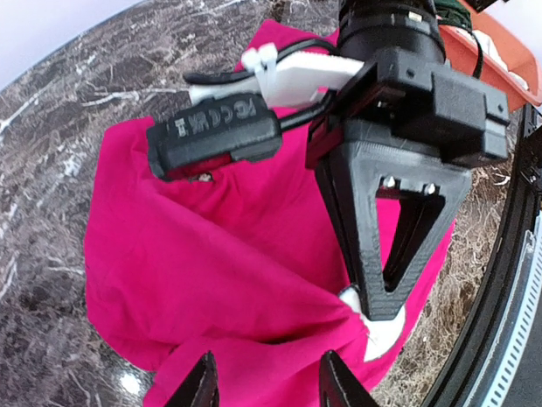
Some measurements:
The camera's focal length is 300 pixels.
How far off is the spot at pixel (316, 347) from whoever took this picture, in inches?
~4.5 in

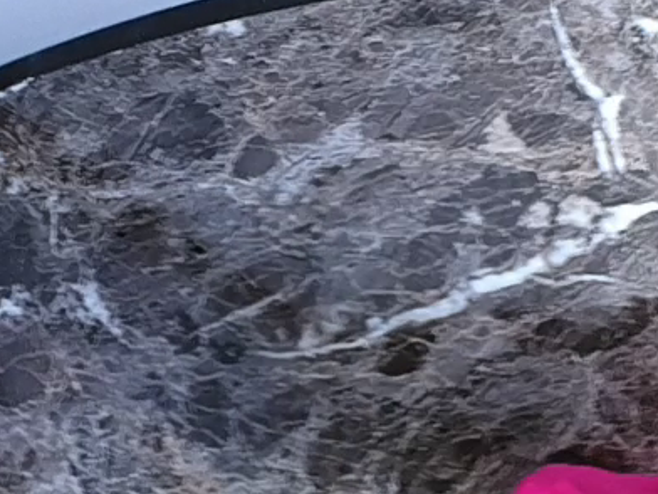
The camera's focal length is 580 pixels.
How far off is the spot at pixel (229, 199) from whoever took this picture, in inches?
~7.8 in

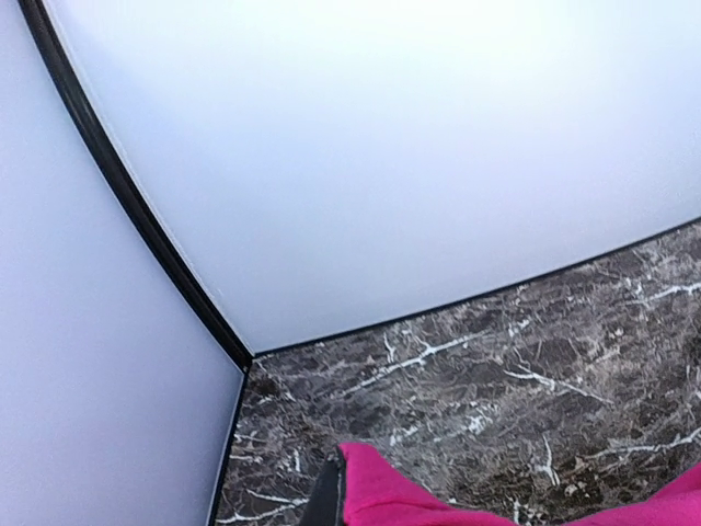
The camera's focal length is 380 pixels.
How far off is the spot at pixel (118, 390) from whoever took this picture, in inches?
~17.7 in

